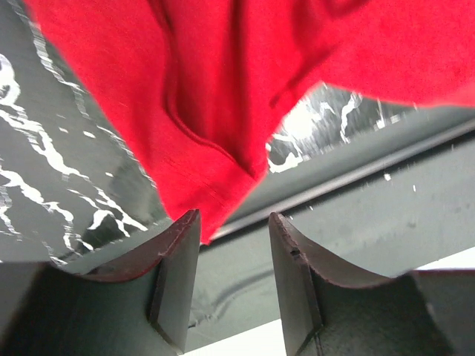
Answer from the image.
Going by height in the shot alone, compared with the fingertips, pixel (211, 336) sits lower.
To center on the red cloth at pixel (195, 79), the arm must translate left.
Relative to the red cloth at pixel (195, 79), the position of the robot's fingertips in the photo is lower.
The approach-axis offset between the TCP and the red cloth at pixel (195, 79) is 55 mm.
